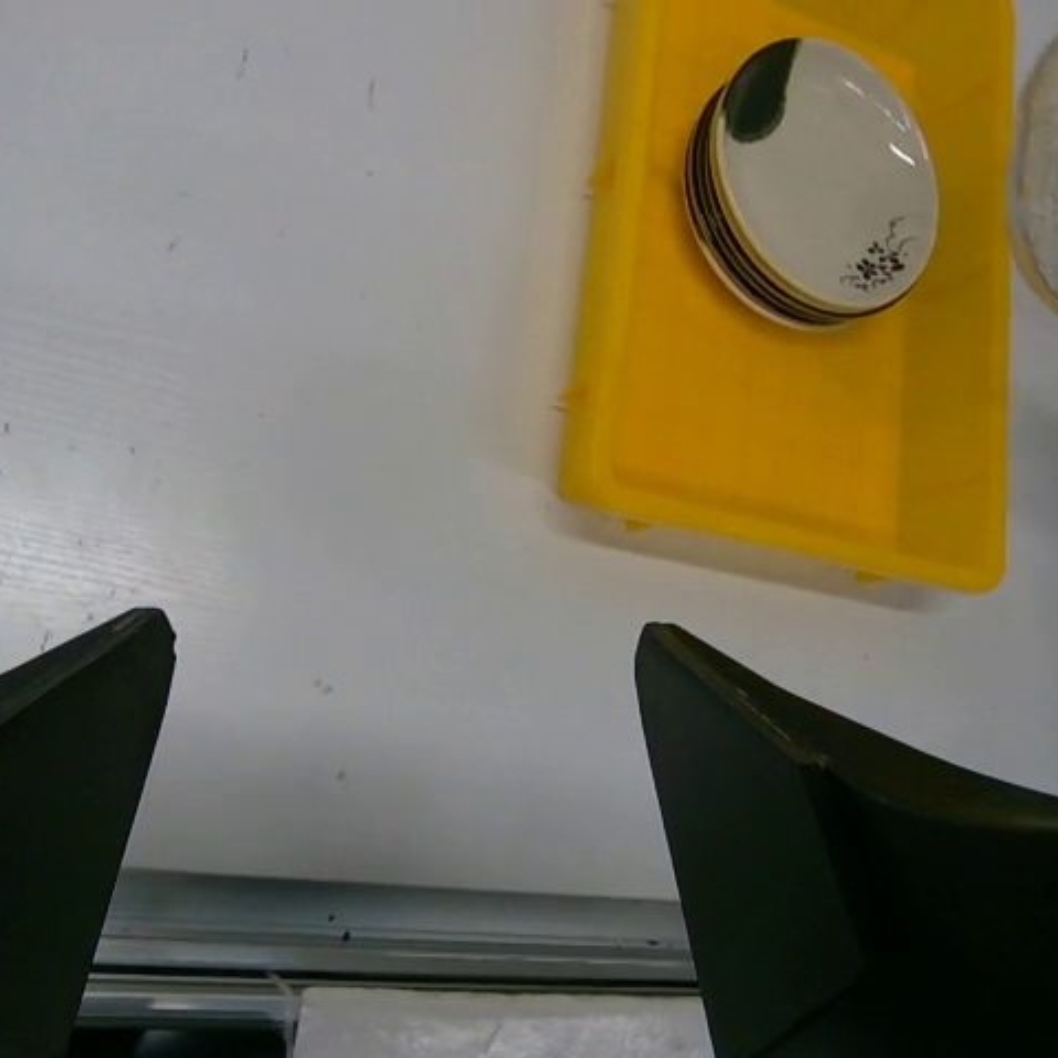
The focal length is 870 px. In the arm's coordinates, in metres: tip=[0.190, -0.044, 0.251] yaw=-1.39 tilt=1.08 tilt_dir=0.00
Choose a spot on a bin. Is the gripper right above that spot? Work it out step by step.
Bin: at (765, 452)
Where the gripper would land: (236, 662)
Gap right in the picture: about 0.282 m
Gap up in the picture: about 0.120 m
Picture right, in the arm's axes = (cos(yaw), sin(yaw)) = (cos(-1.39), sin(-1.39)) = (0.180, -0.984)
Picture up, in the arm's axes = (-sin(yaw), cos(yaw)) = (0.984, 0.180)
Move = gap right * picture right + gap up * picture up = 0.282 * (0.180, -0.984) + 0.120 * (0.984, 0.180) = (0.169, -0.256) m
Target = tip + move = (0.190, -0.044) + (0.169, -0.256) = (0.359, -0.300) m
Distance to move = sqrt(0.169^2 + (-0.256)^2) = 0.307 m
Lined up (within 0.02 m)? 0.307 >= 0.02, so no
